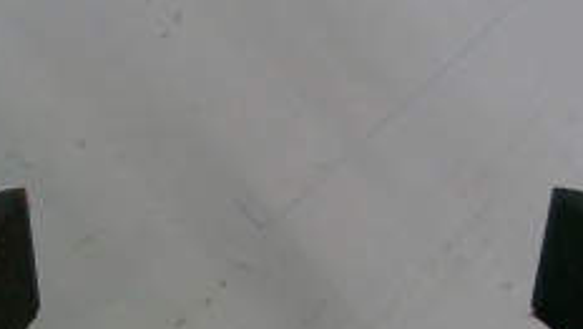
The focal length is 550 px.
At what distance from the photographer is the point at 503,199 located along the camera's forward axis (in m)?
0.22

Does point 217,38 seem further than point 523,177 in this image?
No

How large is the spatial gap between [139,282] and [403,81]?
0.12 meters

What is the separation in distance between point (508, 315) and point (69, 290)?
164 millimetres

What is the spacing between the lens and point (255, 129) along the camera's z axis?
19.8cm

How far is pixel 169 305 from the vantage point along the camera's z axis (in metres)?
0.19

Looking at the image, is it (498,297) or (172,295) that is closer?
(172,295)

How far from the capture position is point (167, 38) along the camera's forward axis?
0.631ft

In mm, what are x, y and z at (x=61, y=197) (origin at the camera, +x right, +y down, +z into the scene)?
(-80, 11, 183)

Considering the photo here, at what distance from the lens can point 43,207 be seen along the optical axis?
18.2 cm

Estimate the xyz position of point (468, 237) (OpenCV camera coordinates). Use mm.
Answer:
(66, 28, 214)

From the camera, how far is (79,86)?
0.608 ft

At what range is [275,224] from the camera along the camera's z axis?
19.9 cm

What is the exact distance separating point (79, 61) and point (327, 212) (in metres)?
0.10

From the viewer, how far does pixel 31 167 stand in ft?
0.59

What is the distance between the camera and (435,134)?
212 mm

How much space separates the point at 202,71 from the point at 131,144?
36mm

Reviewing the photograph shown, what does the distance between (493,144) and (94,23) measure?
0.507ft

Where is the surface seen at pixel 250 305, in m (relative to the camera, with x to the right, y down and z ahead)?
(-0.015, 0.051, 0.196)

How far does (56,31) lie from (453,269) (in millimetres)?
169

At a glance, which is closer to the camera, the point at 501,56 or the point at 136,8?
the point at 136,8
